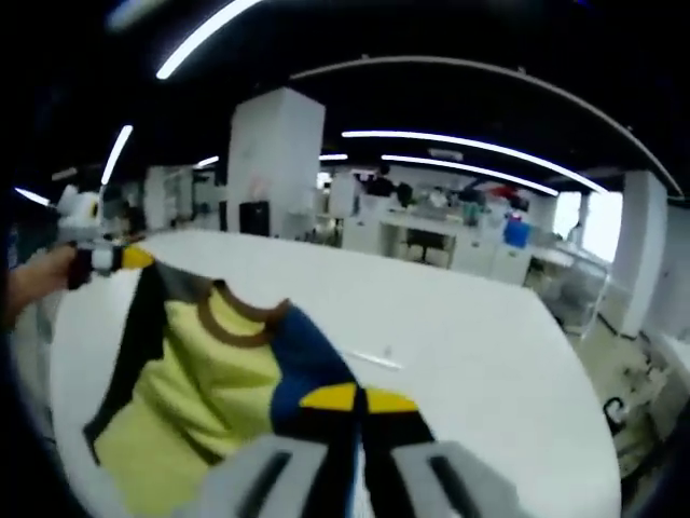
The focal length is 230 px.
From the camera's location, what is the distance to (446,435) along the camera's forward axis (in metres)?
0.226

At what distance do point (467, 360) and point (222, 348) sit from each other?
39.6cm

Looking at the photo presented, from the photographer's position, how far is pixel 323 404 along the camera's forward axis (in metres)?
0.087

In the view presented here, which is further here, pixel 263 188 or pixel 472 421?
pixel 263 188

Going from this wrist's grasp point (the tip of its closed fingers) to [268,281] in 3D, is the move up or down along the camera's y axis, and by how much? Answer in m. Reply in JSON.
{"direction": "up", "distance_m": 0.050}

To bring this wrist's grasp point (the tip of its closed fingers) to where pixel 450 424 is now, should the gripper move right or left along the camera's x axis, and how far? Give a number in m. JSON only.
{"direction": "right", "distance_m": 0.119}

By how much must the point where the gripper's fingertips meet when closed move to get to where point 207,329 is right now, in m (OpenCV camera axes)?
(-0.167, -0.002, 0.072)

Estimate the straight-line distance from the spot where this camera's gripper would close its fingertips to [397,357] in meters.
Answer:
0.274

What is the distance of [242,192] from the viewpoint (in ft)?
8.895

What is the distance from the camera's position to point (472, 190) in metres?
5.104

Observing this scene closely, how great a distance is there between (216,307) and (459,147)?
6.416 metres

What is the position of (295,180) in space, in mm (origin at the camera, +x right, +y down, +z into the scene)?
(-827, -1393, 2903)

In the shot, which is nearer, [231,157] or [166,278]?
[166,278]

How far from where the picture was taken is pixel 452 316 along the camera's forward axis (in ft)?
1.727

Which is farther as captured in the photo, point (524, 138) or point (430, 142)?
point (430, 142)

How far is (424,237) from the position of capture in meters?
3.148

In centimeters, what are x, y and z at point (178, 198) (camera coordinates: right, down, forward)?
(-457.7, -211.9, 427.2)

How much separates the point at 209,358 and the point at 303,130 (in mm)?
3427

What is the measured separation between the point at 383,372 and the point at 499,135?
509.8cm

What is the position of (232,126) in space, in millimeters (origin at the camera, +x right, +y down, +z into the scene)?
(-1843, -2303, 2461)

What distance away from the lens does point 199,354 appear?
174 millimetres

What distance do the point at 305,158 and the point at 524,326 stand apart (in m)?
3.339

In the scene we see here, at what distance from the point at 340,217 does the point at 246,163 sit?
5.303 ft

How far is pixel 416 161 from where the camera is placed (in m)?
5.874

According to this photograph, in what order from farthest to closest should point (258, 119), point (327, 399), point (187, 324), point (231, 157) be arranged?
point (231, 157) > point (258, 119) > point (187, 324) > point (327, 399)

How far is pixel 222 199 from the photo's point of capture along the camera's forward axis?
9.637ft

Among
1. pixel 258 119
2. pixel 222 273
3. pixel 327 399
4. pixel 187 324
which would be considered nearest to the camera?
pixel 327 399
